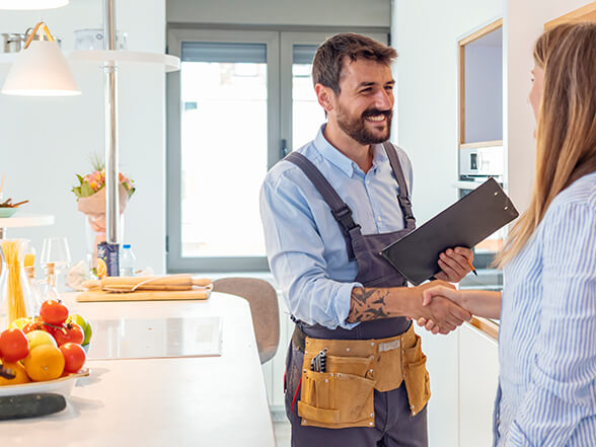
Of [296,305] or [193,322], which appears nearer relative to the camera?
[296,305]

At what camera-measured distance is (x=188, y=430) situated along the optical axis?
4.28 ft

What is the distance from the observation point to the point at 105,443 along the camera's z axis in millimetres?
1246

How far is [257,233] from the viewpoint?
16.7 ft

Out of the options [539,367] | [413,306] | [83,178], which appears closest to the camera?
[539,367]

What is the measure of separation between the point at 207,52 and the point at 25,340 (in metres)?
3.74

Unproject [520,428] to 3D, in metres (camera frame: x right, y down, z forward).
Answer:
(0.33, 0.31, 1.21)

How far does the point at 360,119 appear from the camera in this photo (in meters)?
2.04

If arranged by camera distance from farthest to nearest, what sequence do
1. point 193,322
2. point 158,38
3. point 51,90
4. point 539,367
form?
point 158,38
point 51,90
point 193,322
point 539,367

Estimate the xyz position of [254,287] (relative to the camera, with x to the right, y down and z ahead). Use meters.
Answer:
(-0.19, 0.28, 3.64)

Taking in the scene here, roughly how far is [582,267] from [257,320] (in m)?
2.57

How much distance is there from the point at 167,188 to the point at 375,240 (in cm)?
311

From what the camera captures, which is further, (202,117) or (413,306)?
(202,117)

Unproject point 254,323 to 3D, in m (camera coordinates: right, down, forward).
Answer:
(-0.18, 0.43, 3.56)

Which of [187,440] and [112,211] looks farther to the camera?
[112,211]

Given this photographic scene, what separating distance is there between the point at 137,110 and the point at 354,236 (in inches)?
118

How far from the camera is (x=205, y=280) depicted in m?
2.89

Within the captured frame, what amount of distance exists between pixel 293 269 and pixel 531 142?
3.73 ft

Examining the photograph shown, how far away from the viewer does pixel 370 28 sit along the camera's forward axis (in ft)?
16.2

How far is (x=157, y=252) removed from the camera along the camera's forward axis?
480 centimetres

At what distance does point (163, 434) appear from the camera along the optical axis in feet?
4.23

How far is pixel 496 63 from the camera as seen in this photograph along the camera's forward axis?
3705mm

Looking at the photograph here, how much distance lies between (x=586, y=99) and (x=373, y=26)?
12.6ft
